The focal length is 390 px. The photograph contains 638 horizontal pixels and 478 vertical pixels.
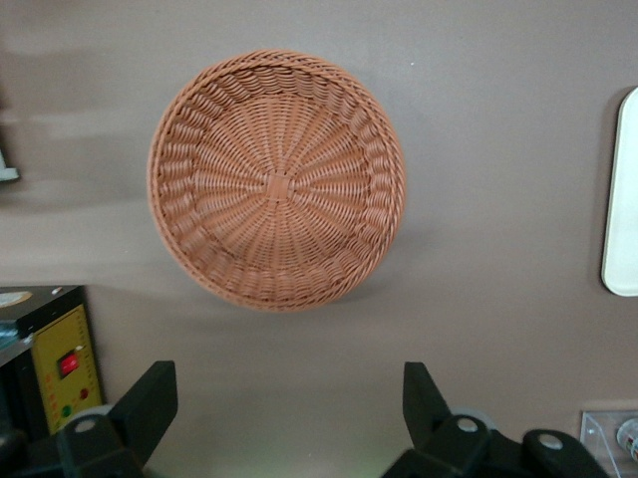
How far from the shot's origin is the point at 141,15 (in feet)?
1.47

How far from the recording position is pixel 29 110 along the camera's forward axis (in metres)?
0.47

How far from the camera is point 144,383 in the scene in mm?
129

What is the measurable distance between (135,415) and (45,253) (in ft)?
1.68

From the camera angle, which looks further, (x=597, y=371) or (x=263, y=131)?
(x=597, y=371)

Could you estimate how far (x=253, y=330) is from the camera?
0.54 m

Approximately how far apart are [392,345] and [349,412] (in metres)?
0.12

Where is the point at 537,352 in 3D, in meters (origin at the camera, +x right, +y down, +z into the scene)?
(0.302, 0.151, 0.537)

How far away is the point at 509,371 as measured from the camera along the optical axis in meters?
0.54

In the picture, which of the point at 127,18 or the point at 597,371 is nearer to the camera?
the point at 127,18

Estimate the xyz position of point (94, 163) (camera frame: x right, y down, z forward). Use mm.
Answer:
(-289, -102, 488)

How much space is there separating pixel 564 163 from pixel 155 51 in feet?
1.70

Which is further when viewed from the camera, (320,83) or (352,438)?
(352,438)

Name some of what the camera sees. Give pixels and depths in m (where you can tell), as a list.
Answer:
- basket (277, 179): 0.474 m
- tray (623, 190)

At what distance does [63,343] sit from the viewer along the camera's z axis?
1.563 ft

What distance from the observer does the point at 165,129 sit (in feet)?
1.39

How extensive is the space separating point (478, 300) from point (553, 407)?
207mm

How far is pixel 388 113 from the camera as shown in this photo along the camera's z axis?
1.530 feet
